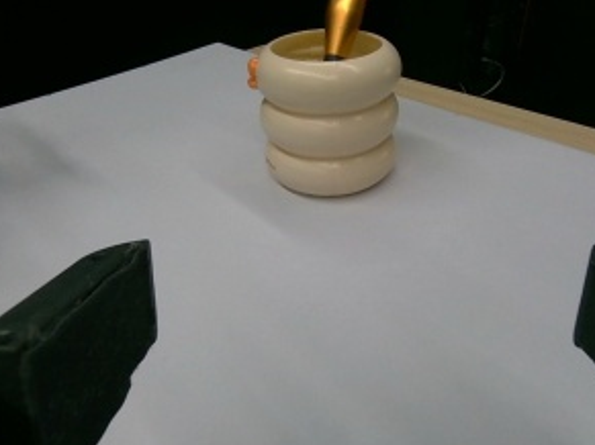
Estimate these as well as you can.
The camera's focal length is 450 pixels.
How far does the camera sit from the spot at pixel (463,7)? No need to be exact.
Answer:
~130 centimetres
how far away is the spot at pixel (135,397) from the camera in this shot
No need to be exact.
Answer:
~22 centimetres
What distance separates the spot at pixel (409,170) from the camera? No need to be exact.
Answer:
~35 centimetres
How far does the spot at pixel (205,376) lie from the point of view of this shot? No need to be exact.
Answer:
~22 centimetres
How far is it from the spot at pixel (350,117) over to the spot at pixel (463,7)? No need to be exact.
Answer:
~125 centimetres
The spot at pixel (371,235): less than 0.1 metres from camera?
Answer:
No
